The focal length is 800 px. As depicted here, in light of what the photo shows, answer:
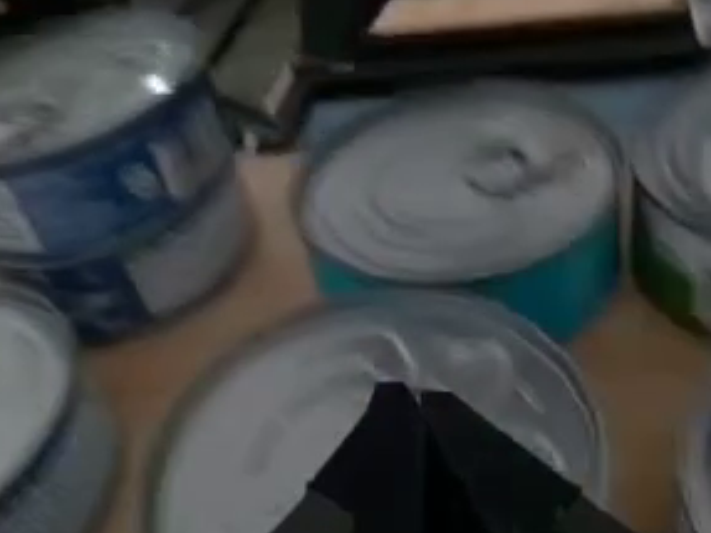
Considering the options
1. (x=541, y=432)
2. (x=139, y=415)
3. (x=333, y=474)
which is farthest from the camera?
(x=139, y=415)

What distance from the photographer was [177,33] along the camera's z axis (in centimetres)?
24.2

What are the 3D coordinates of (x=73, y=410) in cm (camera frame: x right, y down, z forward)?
(-6.2, 3.2, 17.6)

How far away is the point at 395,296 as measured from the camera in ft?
0.57

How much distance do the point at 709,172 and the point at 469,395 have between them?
87 millimetres

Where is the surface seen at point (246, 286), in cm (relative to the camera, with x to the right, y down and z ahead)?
(-3.3, 0.6, 24.2)

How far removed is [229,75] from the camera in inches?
104.46

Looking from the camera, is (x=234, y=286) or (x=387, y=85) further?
(x=387, y=85)

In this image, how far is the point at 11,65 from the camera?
9.78 inches

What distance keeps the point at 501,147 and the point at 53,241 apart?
0.12 m

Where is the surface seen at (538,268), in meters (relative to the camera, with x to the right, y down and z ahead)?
(0.042, 0.001, 0.183)

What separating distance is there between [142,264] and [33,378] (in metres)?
0.05

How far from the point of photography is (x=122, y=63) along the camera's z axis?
0.764 ft

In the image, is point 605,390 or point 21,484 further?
point 605,390

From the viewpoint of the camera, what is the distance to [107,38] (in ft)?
0.82

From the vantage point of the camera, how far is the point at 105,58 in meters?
0.24

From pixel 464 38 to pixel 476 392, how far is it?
1.767ft

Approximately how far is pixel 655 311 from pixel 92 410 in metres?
0.14

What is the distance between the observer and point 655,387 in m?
0.18

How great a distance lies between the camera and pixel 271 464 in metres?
0.15

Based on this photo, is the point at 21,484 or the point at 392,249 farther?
the point at 392,249

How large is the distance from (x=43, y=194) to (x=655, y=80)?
465 mm

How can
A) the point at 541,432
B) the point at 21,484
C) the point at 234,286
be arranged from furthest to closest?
the point at 234,286, the point at 21,484, the point at 541,432
